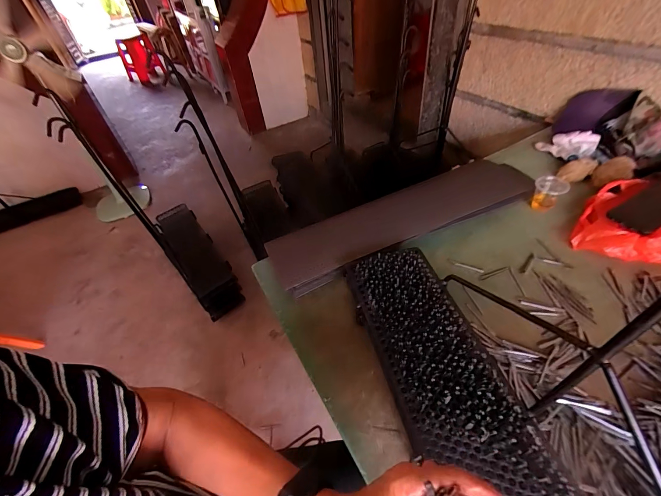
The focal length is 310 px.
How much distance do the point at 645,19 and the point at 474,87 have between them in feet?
1.82

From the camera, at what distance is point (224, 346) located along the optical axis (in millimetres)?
1209

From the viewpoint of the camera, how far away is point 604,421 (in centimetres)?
41.9

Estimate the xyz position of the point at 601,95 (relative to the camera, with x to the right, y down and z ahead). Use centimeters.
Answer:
(78.7, -44.3, 89.6)

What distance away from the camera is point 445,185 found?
30.35 inches

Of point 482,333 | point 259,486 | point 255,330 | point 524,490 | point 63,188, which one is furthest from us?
point 63,188

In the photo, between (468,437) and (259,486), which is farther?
(468,437)

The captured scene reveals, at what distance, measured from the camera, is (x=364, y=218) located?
0.68 meters

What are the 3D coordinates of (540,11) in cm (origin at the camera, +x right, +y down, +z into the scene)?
(66.7, -75.2, 98.1)

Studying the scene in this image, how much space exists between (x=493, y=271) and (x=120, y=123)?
2.78m

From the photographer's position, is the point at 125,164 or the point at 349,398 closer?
the point at 349,398

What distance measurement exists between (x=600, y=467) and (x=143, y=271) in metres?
1.60

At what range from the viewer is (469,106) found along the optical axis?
1317 millimetres

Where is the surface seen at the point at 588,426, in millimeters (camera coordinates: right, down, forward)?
(351, 243, 419)

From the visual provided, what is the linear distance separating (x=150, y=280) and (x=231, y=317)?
1.424 ft

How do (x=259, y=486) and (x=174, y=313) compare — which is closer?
(x=259, y=486)

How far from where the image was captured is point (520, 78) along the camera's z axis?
1.11m

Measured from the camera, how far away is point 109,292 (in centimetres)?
134.9

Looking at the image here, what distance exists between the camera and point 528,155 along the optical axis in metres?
0.91

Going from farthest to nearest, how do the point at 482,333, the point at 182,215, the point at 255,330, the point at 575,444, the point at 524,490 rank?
the point at 182,215 → the point at 255,330 → the point at 482,333 → the point at 575,444 → the point at 524,490

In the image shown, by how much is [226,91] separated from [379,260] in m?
2.43

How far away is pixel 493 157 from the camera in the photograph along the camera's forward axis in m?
0.91

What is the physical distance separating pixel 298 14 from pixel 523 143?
175.8 cm
